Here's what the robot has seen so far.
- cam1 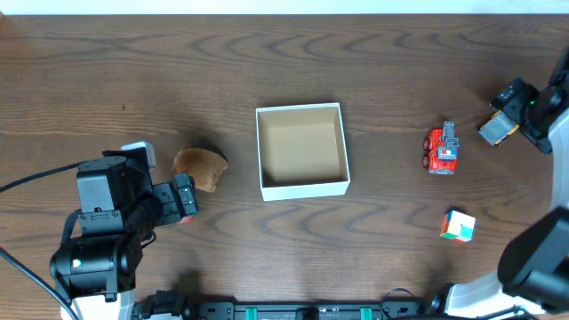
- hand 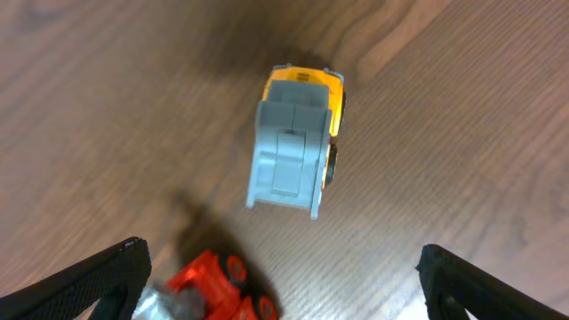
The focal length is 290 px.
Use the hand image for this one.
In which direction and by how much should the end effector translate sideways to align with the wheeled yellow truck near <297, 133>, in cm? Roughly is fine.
Right: 1 centimeter
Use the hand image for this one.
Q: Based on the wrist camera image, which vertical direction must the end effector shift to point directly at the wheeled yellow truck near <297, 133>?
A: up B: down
A
